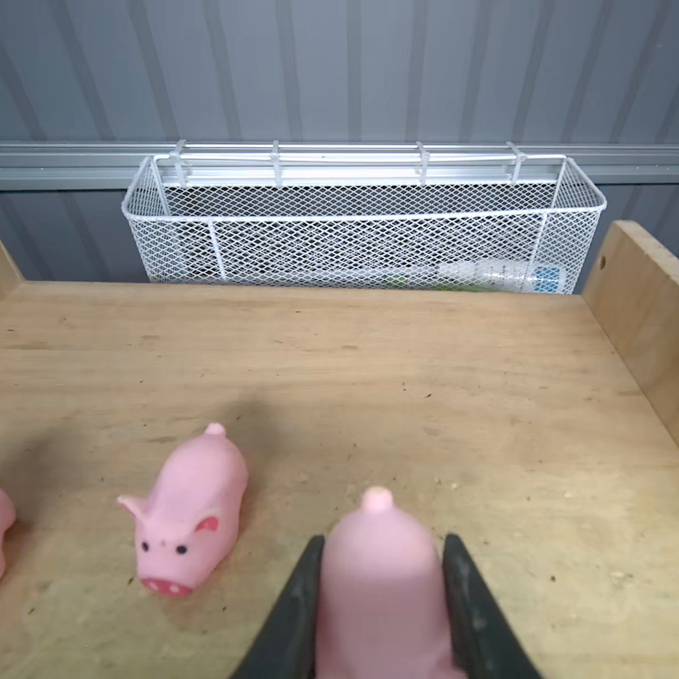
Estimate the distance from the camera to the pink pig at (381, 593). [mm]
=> 75
